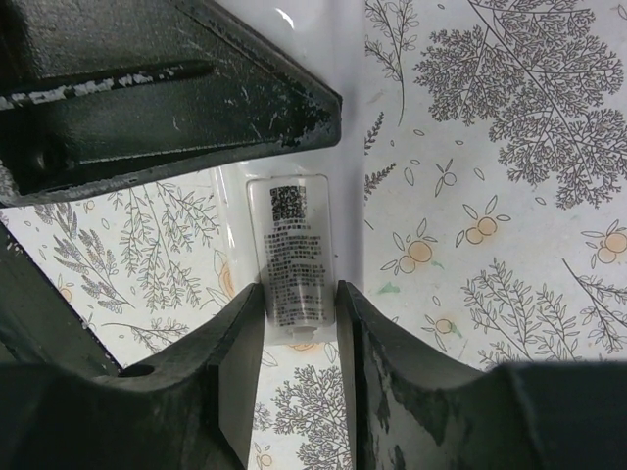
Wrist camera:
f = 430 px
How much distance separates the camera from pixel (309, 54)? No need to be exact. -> 4 inches
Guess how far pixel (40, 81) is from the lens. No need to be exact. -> 4 inches
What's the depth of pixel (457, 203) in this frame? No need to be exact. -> 9 inches
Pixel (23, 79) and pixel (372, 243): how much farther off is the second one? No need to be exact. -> 6 inches
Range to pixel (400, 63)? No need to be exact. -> 9 inches
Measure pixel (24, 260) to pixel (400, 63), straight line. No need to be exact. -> 11 inches
